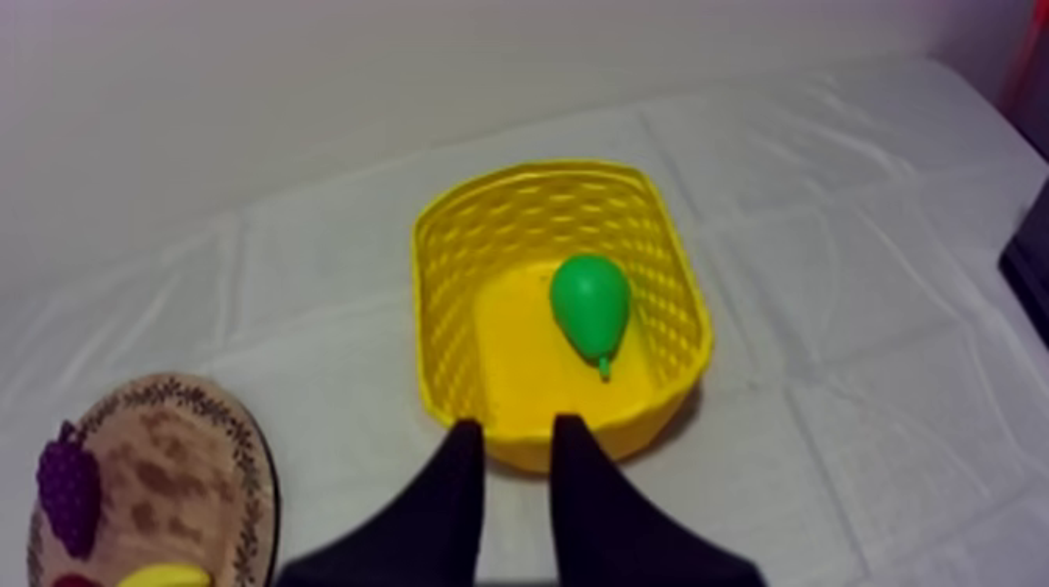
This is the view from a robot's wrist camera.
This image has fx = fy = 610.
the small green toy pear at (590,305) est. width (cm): 5.9
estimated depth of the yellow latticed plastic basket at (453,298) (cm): 46.3
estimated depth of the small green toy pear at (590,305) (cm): 43.6
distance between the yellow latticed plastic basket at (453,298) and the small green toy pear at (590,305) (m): 0.106
